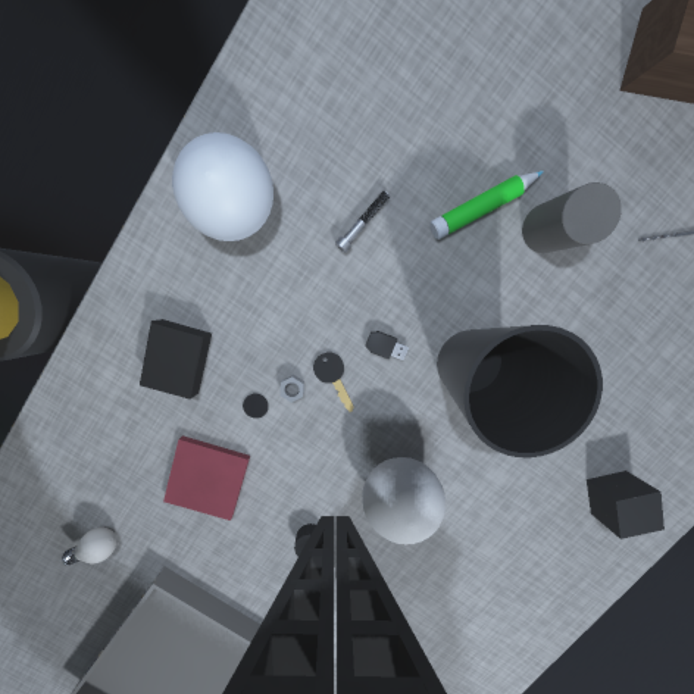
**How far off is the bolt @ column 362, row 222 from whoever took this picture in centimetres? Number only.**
28

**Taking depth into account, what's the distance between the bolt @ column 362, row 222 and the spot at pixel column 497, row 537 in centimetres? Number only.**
31

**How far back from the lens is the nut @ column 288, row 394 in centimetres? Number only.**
30

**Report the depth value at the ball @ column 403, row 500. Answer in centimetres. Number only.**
26

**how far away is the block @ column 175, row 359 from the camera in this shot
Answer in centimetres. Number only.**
28

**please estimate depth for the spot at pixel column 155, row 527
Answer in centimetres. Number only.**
32

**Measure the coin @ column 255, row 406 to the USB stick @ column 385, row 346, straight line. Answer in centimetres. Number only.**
12

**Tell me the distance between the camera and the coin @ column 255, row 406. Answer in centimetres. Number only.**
31

